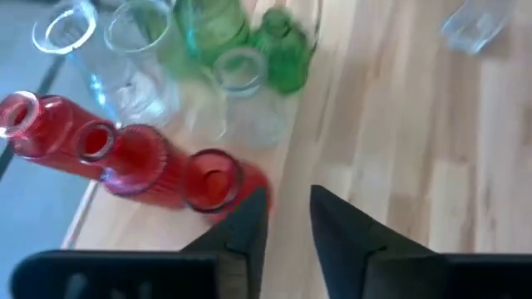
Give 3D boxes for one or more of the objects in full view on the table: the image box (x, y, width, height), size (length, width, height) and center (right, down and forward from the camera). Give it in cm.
red glass bottle: [76, 121, 112, 87], [5.2, 4.4, 17.0], [-8.8, 2.6, 24.5] cm

